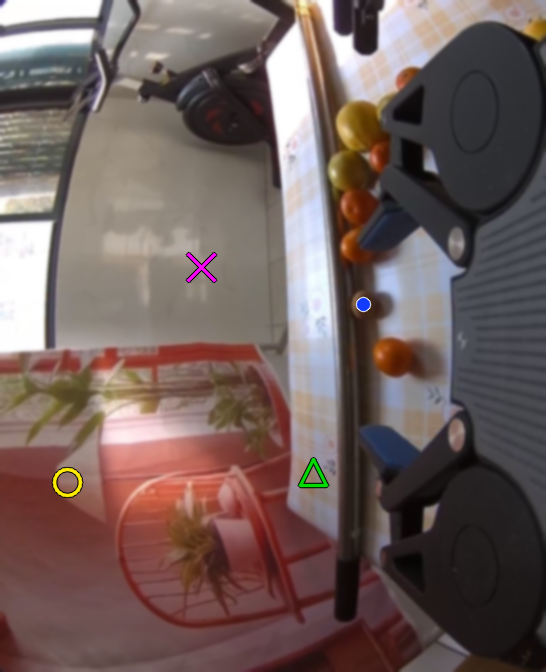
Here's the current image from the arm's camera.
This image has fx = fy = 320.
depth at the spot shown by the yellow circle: 63.0 centimetres
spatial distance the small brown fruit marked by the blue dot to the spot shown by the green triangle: 25.9 centimetres
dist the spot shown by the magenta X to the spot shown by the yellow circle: 103.7 centimetres
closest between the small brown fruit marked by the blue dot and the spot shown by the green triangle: The small brown fruit marked by the blue dot
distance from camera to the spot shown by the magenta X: 140.3 centimetres
